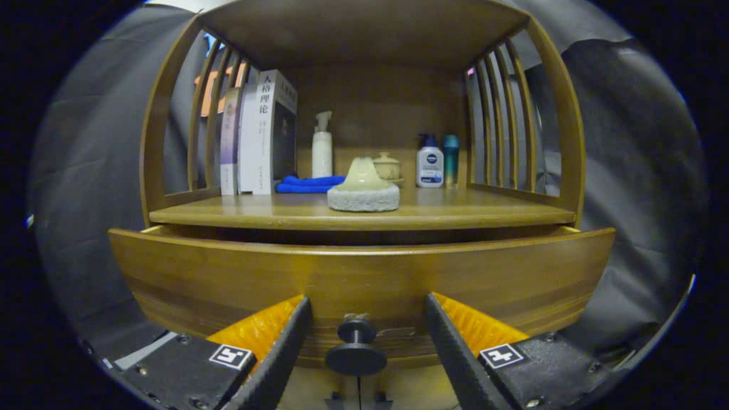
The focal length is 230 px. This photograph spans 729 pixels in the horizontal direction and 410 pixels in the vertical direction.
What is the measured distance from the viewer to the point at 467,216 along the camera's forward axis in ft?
0.625

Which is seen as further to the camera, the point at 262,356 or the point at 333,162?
the point at 333,162

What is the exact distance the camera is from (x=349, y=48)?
0.390 m

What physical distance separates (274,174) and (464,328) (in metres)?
0.385

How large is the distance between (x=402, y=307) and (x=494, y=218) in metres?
0.122

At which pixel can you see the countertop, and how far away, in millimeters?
(479,214), 195 millimeters

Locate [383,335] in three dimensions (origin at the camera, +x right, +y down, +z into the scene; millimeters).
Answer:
(13, 111, 144)

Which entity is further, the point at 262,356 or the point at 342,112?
the point at 342,112

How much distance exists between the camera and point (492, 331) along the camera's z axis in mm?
83

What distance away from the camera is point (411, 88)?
48.9cm

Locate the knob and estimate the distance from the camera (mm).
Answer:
(356, 356), 99 mm

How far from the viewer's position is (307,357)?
147mm

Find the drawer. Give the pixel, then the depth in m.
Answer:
[229,284], 0.140 m

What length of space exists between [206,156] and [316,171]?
0.232m

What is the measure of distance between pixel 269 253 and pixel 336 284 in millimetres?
49

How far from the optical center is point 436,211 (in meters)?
0.215

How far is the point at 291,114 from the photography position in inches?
18.03

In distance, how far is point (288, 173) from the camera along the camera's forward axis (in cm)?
46.8

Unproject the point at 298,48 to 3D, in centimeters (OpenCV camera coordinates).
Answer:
(-14.8, -39.4, 37.2)

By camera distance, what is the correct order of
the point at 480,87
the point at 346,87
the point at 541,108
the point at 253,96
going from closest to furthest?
the point at 253,96 < the point at 480,87 < the point at 346,87 < the point at 541,108
